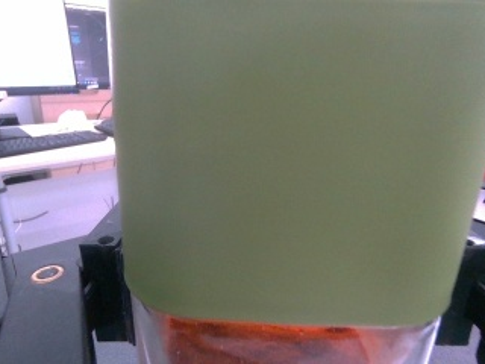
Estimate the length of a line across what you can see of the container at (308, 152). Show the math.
True span ≈ 6.4 cm
Edges: (118, 181), (479, 181)
Span in the image = 479 − 118 = 361 px
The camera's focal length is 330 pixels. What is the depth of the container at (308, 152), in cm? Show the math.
Depth = focal length × true span / span in the image = 330 × 6.4 / 361 = 5.9 cm
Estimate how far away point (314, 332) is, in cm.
6.5
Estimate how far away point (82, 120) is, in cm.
137.4
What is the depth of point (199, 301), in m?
0.06
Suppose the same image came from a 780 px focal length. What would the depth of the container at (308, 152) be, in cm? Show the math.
Depth = focal length × true span / span in the image = 780 × 6.4 / 361 = 13.8 cm
